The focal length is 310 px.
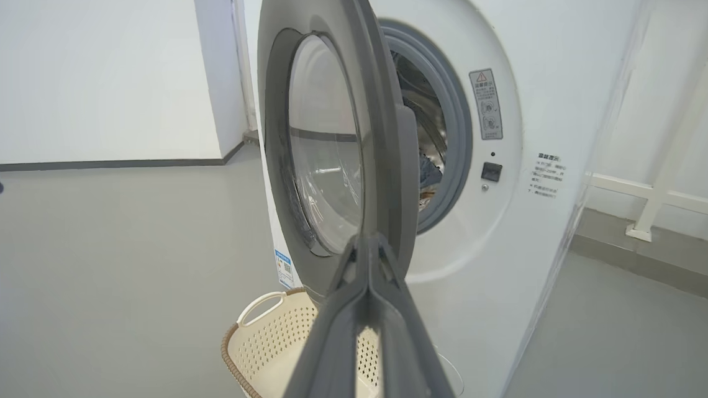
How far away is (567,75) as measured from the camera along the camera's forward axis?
0.27m

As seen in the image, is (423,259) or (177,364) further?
(177,364)

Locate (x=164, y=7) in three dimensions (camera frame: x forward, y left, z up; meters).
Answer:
(1.259, 0.805, 0.817)

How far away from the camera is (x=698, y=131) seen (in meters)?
0.77

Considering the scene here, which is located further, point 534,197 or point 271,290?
point 271,290

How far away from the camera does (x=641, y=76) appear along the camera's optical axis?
31.61 inches

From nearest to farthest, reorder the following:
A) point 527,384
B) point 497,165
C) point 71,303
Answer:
point 497,165, point 527,384, point 71,303

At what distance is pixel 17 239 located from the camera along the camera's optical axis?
3.133 ft

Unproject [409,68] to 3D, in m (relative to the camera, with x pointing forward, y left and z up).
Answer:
(0.399, -0.073, 0.173)

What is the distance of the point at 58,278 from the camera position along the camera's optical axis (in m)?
0.82

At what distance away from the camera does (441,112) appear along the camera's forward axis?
0.39 metres

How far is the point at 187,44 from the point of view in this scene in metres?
1.33

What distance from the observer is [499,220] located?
363 millimetres

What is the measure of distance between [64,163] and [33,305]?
1.02 meters

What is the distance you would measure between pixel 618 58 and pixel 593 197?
97.2cm

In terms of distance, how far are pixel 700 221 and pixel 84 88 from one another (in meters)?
2.35

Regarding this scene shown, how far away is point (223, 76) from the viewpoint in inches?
61.88

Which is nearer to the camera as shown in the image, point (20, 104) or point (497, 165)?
point (497, 165)

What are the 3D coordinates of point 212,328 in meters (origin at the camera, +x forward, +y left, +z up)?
(0.689, 0.316, -0.288)

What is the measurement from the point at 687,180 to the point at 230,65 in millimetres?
1913

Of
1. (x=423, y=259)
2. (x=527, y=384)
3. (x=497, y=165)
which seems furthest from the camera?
(x=527, y=384)

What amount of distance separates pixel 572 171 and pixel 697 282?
0.97m

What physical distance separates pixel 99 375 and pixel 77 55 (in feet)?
4.50
